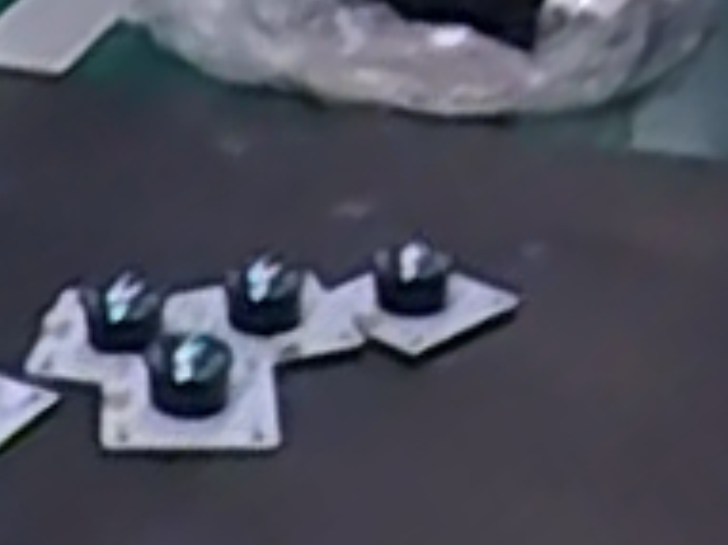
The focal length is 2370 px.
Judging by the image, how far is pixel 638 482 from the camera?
59.3cm

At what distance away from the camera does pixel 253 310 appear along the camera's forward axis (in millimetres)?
640

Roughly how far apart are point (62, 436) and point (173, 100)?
0.239 metres

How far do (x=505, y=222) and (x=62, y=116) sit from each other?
0.165 metres

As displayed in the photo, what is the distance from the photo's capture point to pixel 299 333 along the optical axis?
0.637 metres

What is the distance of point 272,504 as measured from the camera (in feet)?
1.886

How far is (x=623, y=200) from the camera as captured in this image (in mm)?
740

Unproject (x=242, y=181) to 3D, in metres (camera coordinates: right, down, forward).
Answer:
(-0.038, -0.029, 0.747)

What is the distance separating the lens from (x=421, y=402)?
2.053 feet

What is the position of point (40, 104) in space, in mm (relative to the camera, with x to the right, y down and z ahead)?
(-109, -57, 797)

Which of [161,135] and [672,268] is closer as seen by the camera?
[672,268]

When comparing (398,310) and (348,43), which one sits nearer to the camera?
(398,310)

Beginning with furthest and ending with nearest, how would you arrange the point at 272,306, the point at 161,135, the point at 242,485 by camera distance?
1. the point at 161,135
2. the point at 272,306
3. the point at 242,485

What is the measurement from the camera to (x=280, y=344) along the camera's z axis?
0.631 meters

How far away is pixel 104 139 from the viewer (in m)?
0.776

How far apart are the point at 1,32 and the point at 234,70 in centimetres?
9.2

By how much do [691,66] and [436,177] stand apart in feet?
0.516

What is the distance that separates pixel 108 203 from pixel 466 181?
11.3cm

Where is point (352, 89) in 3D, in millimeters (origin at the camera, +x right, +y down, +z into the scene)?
(-4, -61, 799)

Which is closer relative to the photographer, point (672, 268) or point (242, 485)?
point (242, 485)

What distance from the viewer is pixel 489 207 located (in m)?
0.726

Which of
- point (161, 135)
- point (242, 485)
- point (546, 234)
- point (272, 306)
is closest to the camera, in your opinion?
point (242, 485)

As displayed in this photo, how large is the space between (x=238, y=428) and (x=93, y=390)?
0.133 feet
